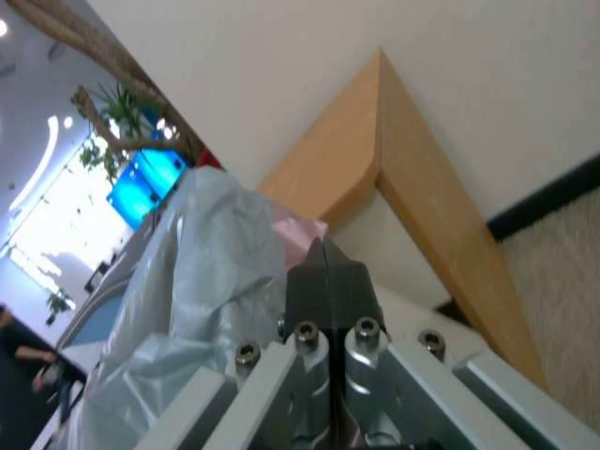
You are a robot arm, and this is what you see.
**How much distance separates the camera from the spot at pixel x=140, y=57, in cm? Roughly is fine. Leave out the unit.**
68

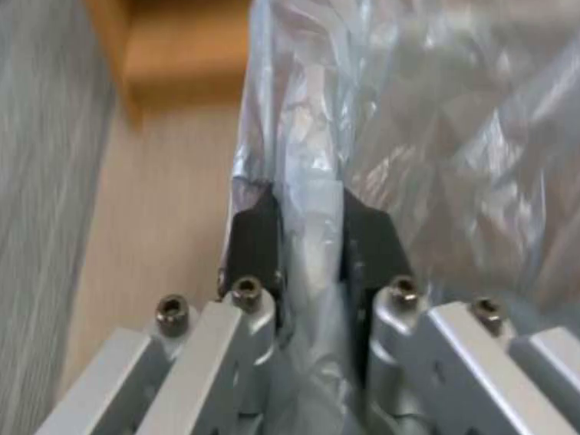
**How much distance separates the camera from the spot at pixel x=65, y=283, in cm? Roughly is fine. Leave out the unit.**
38

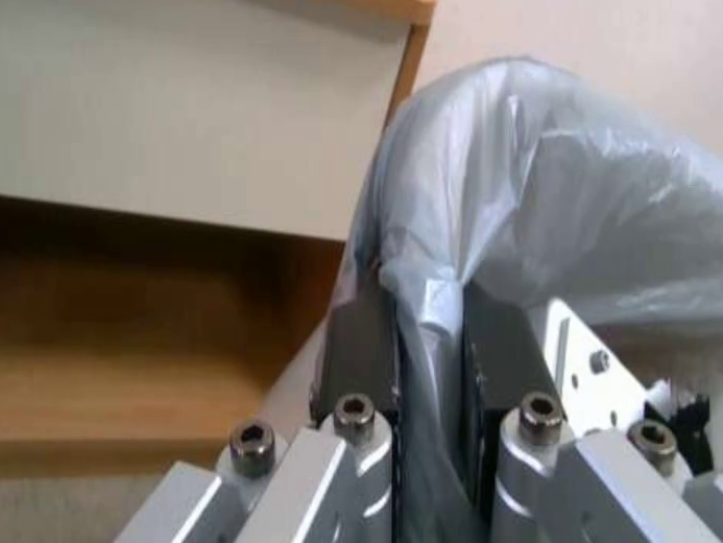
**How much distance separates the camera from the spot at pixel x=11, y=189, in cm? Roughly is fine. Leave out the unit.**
33

